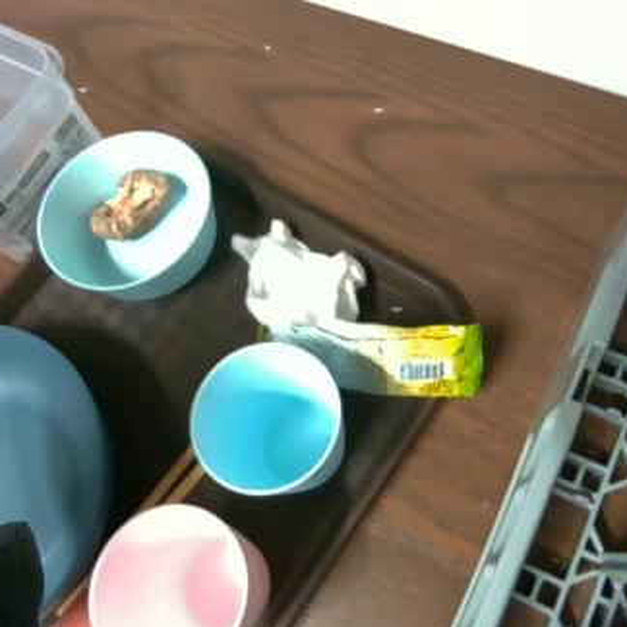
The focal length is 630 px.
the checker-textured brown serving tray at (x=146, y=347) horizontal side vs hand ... left
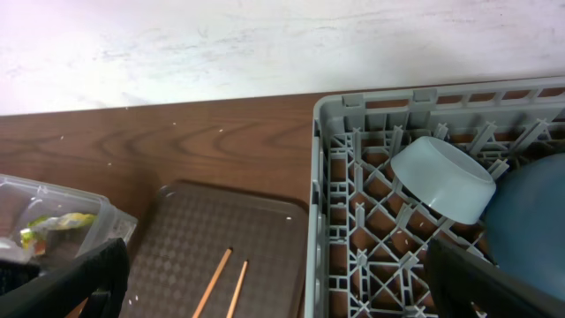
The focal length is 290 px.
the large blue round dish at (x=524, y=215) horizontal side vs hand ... right
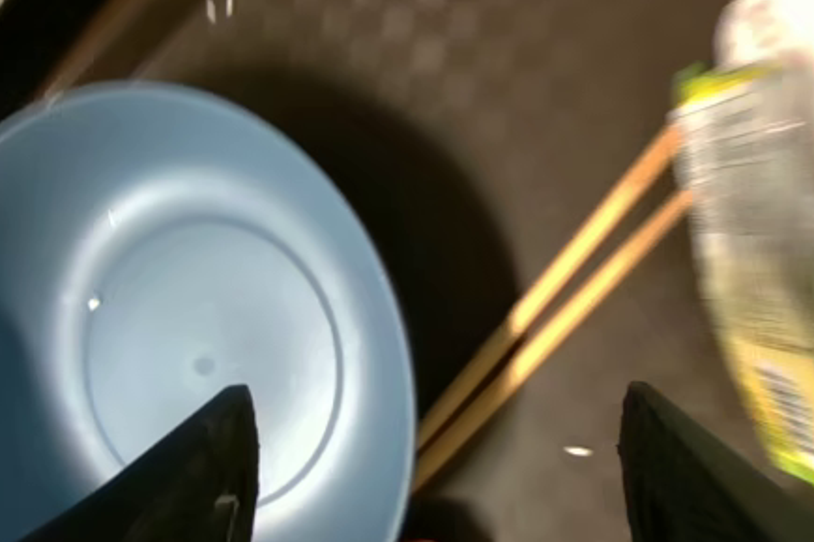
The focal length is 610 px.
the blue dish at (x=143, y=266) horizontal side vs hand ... left
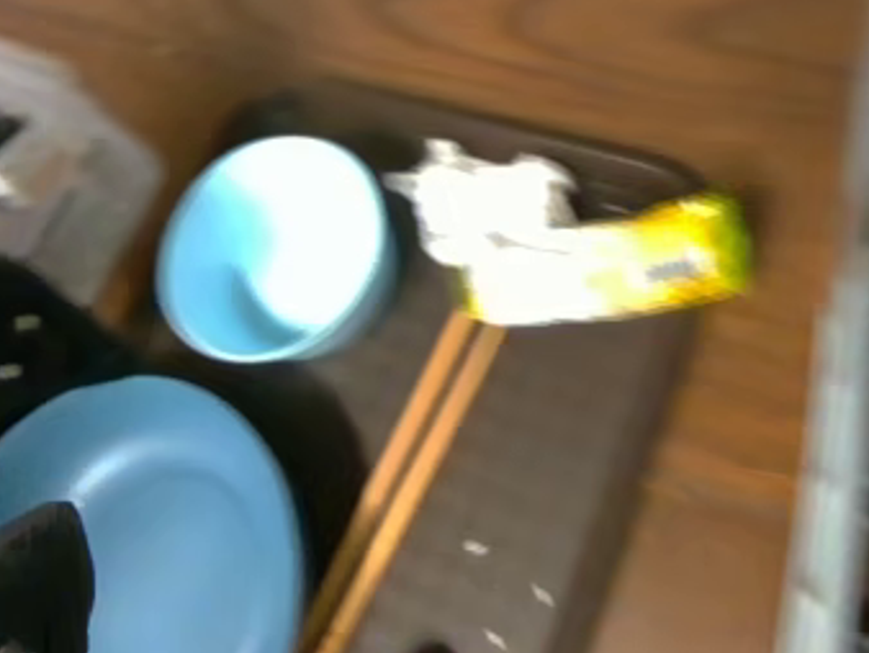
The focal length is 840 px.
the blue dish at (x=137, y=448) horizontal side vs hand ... left
